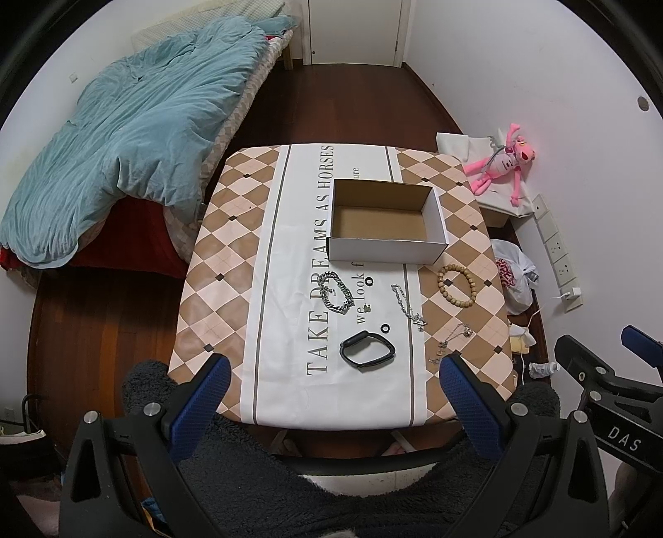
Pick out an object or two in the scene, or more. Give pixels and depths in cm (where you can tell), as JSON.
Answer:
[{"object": "wooden bead bracelet", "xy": [457, 285]}, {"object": "teal duvet", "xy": [137, 123]}, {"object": "black band", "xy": [367, 349]}, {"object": "pendant necklace", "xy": [468, 332]}, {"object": "thin silver chain", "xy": [408, 307]}, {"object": "checked cloth", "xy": [232, 231], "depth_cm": 42.7}]

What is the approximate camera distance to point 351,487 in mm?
283

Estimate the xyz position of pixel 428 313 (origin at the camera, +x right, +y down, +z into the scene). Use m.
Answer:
(0.148, 0.049, 0.375)

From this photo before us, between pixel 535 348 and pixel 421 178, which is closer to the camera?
pixel 421 178

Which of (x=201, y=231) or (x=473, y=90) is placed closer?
(x=201, y=231)

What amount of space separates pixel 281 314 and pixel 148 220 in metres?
0.425

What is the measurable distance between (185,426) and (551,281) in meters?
1.036

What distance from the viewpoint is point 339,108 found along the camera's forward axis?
134.3 cm

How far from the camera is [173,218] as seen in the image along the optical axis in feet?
1.573

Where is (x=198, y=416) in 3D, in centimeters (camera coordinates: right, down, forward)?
(-5.1, 5.1, 7.6)

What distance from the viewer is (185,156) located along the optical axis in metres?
0.413

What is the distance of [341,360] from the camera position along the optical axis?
1.139 ft

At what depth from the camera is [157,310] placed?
32.49 inches

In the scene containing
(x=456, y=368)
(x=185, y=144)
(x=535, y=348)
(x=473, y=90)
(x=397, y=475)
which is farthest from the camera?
(x=473, y=90)

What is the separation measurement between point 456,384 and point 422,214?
40.8cm

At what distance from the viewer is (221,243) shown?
1.384ft

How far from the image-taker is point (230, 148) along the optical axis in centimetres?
118.0

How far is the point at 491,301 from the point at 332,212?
0.309 meters
